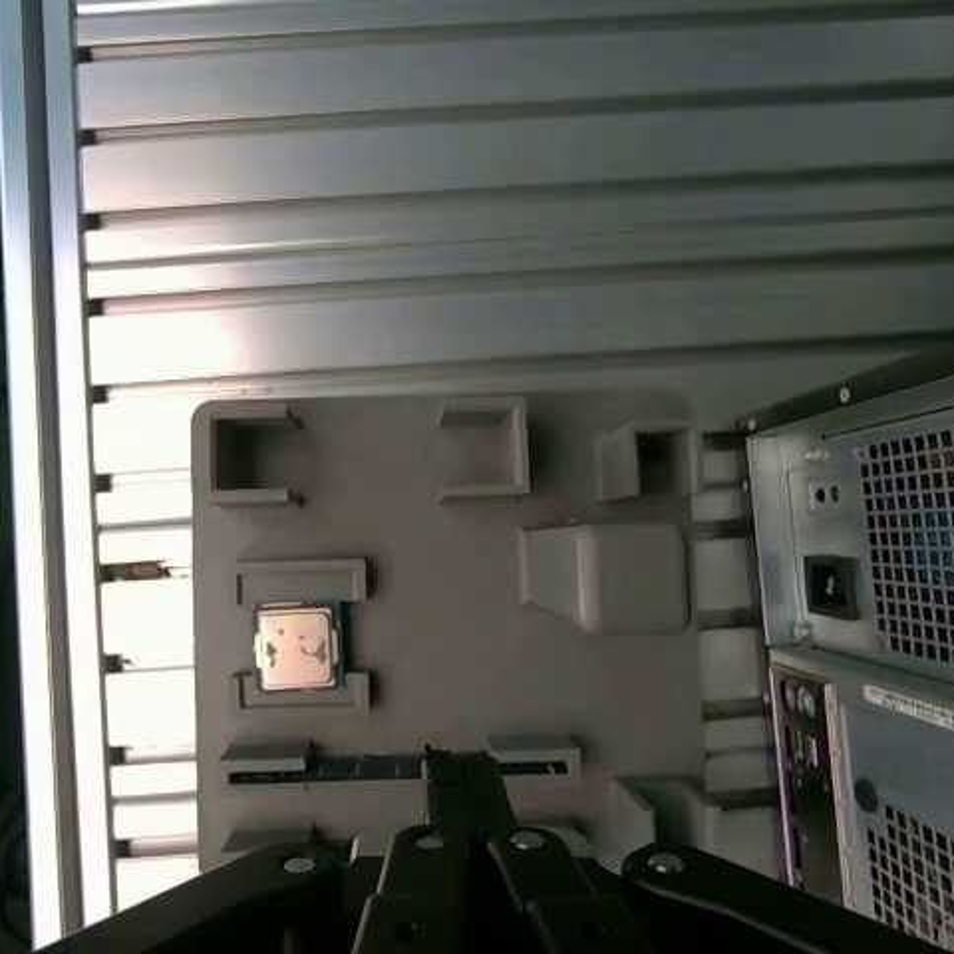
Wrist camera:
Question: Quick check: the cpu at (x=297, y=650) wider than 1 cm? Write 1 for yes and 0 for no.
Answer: 1

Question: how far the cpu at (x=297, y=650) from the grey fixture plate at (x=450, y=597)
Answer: 6.9 cm

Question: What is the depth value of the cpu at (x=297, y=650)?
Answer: 32.5 cm

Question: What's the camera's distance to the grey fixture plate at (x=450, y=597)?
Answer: 34.1 cm

